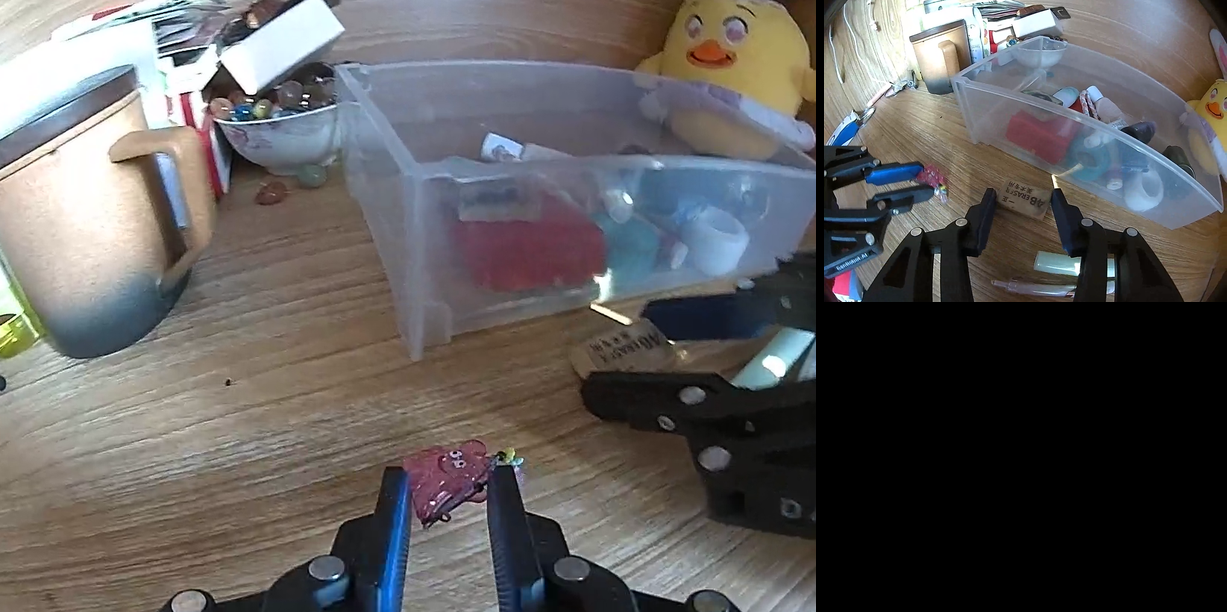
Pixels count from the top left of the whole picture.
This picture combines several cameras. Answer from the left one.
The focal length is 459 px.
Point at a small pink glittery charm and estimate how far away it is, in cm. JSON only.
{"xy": [448, 481], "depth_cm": 12.0}
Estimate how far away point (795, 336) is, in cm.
17.3
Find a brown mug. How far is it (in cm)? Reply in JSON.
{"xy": [79, 212], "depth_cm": 11.8}
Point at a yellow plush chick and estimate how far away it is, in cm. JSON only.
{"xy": [736, 78], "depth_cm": 26.2}
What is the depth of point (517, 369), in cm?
17.2
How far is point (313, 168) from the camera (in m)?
0.26
